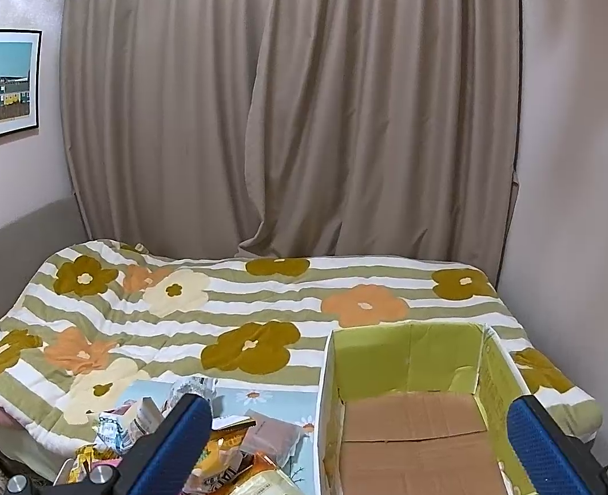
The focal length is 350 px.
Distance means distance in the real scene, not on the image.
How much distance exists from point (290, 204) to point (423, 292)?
2.290ft

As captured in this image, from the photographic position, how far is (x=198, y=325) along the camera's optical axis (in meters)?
1.091

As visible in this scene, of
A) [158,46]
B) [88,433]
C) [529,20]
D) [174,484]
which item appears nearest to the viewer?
[174,484]

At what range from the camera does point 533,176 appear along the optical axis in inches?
45.02

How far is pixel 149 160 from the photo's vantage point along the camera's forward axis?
159.9cm

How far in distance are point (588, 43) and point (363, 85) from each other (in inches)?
34.98

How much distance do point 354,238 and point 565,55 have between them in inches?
46.95

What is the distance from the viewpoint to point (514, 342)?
84.8 centimetres

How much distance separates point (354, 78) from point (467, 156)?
59.2cm

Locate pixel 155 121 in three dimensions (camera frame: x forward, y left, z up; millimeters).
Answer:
(1518, 727, 622)

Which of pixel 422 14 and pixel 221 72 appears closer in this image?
pixel 422 14

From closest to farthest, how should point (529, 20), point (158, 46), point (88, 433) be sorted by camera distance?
1. point (88, 433)
2. point (529, 20)
3. point (158, 46)

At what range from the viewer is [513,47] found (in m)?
1.122

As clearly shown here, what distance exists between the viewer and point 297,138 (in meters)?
1.453

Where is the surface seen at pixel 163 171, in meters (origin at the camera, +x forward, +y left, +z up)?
(1.605, 0.696, 0.388)

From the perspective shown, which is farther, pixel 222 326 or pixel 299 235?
pixel 299 235

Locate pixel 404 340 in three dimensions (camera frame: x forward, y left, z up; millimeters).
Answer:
(506, -153, -141)

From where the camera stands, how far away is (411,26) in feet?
3.942

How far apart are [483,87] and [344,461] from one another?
1457 mm

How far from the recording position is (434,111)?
1349 millimetres

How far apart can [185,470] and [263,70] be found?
1431 millimetres

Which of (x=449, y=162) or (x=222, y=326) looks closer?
(x=222, y=326)

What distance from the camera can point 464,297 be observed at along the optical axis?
44.32 inches
